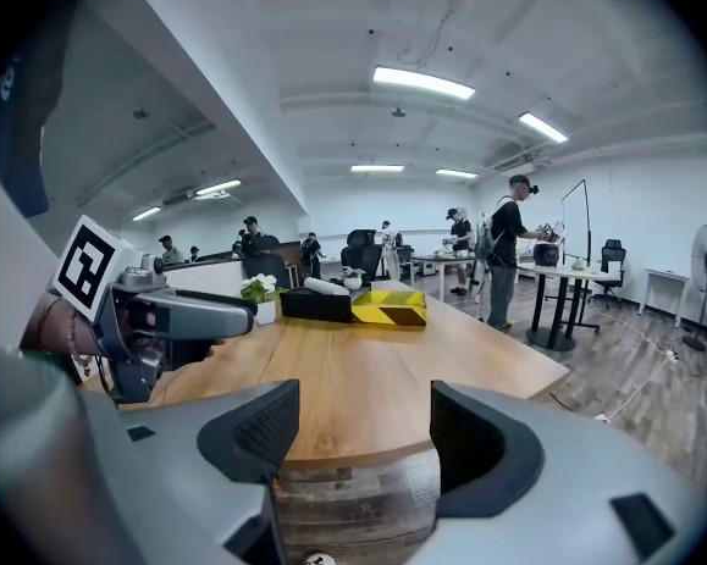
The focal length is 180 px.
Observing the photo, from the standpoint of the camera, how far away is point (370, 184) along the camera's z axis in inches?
196.61

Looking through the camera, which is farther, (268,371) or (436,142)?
(436,142)

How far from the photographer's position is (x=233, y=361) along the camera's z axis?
0.322 metres

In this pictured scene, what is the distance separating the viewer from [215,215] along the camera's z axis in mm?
4304

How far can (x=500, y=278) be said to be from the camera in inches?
56.83

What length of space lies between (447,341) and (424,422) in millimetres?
221

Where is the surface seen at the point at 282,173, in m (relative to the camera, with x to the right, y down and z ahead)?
(-1.089, -1.676, 2.546)

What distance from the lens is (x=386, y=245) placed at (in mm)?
4526

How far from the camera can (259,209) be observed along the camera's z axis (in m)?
4.578

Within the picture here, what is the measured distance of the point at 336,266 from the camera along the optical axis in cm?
528.6

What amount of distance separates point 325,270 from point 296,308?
4.713 meters

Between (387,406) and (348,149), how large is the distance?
16.416 ft

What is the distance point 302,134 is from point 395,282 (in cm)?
385.6

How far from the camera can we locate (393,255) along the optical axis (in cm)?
451.8

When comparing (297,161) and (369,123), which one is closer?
(369,123)

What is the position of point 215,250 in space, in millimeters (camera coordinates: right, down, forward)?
(-3797, -913, 4429)

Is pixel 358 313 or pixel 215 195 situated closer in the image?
pixel 358 313
